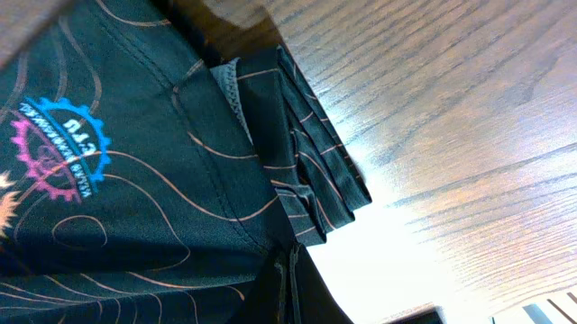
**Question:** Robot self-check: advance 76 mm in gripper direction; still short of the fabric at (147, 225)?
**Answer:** no

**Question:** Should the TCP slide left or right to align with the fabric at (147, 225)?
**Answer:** left

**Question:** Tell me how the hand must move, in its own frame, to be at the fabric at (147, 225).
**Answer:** 77 mm to the left; 29 mm down; 59 mm forward

